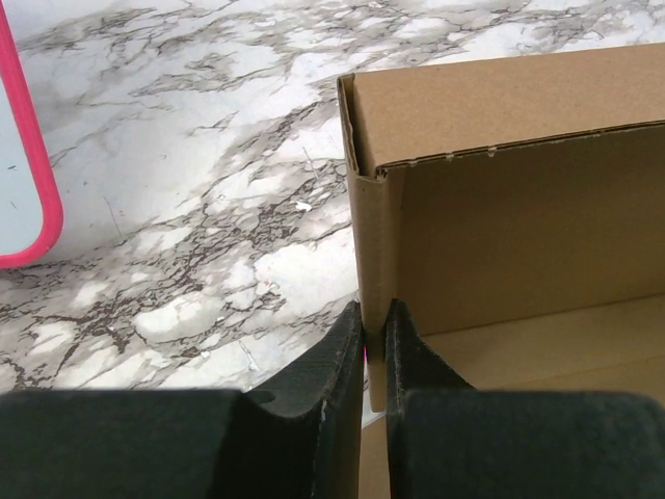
required lateral move for the box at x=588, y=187: right
TCP to the box along tool axis: 2.0 centimeters
